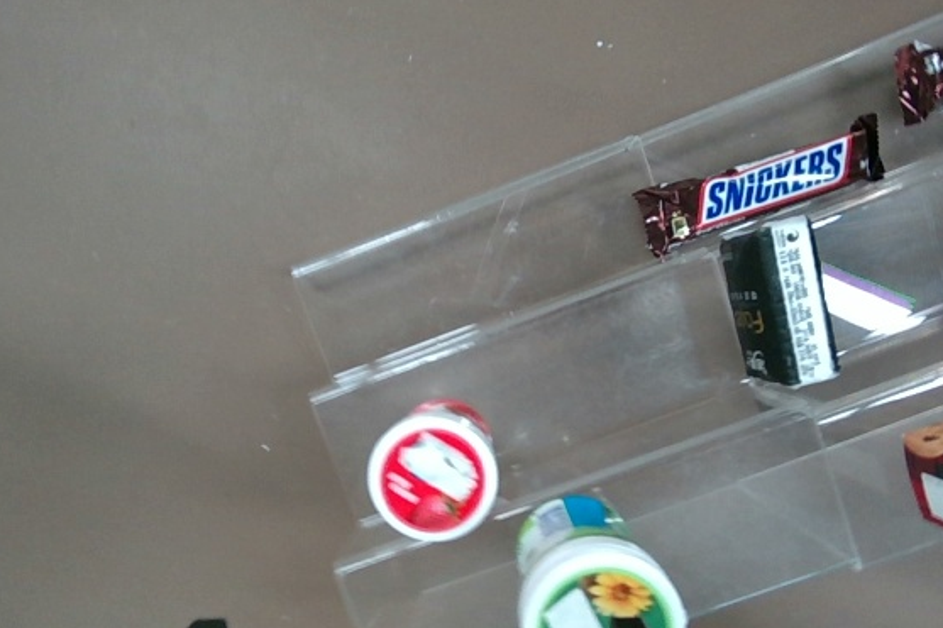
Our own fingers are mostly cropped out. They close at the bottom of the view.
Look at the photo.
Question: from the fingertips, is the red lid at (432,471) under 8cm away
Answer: No.

